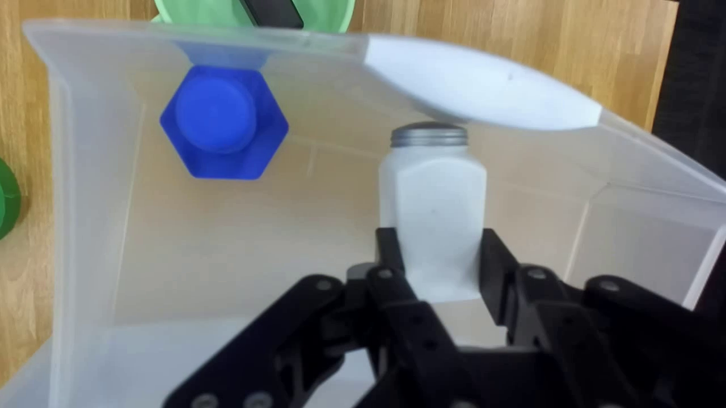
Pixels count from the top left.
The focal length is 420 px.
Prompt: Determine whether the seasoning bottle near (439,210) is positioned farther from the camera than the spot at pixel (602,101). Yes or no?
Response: No.

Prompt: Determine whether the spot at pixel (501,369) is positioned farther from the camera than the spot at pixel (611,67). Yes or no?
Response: No.

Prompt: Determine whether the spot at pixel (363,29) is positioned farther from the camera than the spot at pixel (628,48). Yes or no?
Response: No.

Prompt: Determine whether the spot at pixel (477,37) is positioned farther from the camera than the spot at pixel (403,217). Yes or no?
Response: Yes.

